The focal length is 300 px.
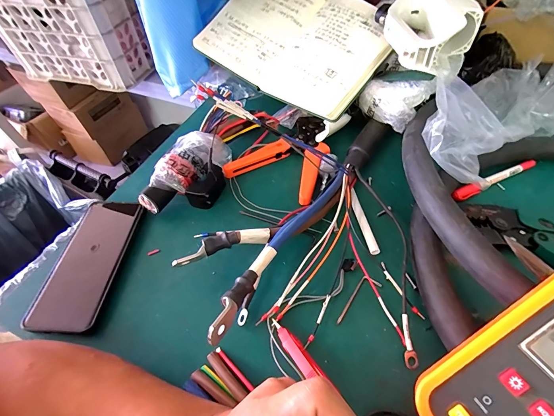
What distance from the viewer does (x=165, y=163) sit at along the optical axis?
1.251ft

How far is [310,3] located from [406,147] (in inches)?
12.15

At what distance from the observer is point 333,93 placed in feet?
1.408

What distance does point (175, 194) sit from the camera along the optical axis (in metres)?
0.393

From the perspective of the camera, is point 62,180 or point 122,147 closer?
point 62,180

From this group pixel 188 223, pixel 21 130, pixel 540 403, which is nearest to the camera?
pixel 540 403

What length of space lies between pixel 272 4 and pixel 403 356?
548 millimetres

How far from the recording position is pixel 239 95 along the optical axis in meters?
0.523

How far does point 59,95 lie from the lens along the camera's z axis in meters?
1.130

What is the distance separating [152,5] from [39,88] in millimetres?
949

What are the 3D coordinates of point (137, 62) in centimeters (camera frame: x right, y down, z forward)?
(-35.5, -37.0, 76.6)

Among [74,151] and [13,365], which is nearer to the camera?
[13,365]

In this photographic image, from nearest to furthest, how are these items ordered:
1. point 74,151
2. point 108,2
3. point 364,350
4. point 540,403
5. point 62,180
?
point 540,403 → point 364,350 → point 108,2 → point 62,180 → point 74,151

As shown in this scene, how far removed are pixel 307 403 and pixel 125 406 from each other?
145 millimetres

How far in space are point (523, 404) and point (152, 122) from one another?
5.494 feet

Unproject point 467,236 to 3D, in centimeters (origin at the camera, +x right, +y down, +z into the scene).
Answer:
(18.2, 2.7, 28.7)

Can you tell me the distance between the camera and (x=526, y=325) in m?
0.199

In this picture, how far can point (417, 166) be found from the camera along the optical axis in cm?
34.6

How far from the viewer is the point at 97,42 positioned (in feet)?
2.144

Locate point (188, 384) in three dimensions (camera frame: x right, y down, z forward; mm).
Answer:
(-77, 154, 262)

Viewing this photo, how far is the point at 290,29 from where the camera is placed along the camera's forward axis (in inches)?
19.32

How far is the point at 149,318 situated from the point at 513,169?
19.32 inches

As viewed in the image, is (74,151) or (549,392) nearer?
(549,392)
